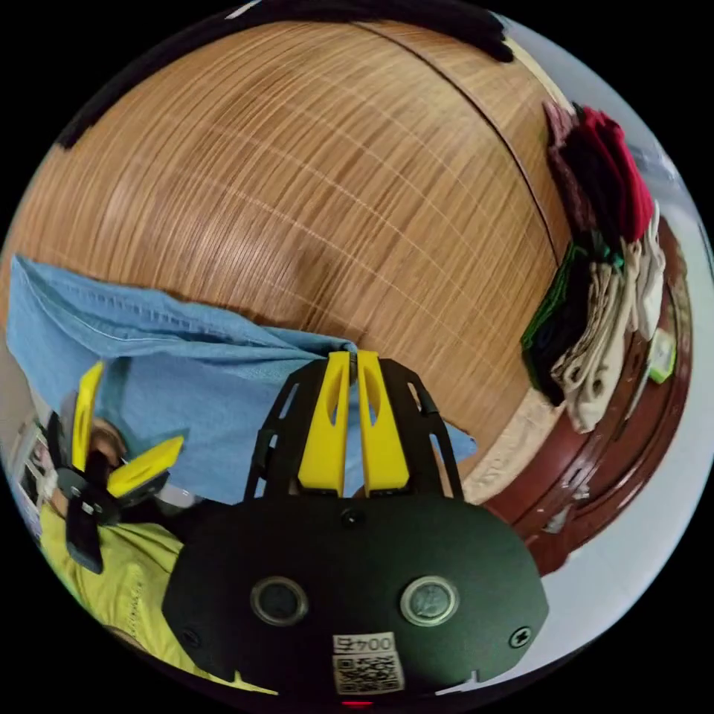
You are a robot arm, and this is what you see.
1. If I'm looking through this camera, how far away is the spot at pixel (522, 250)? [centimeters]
24.0 centimeters.
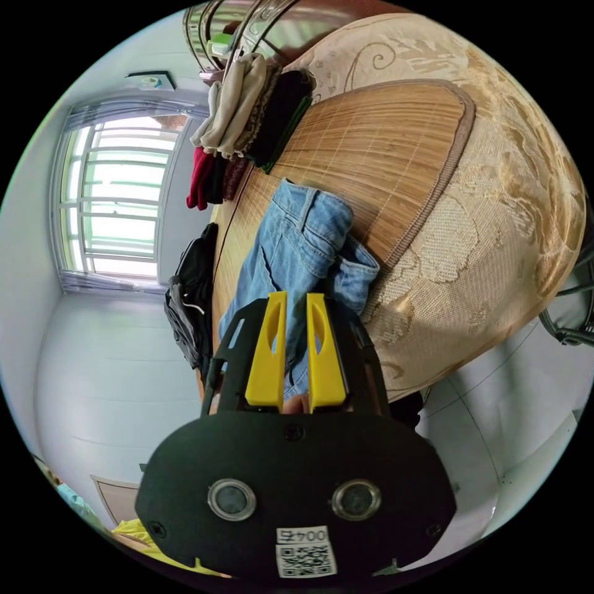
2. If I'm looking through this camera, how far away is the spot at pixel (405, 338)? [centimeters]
12.4 centimeters.
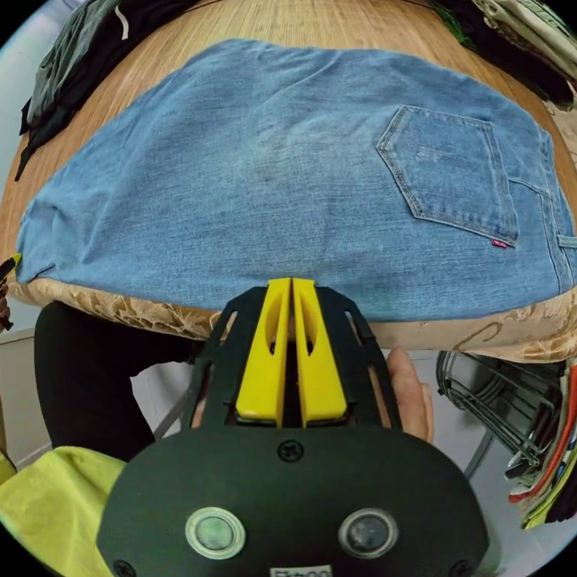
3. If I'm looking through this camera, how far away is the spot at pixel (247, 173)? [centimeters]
16.7 centimeters.
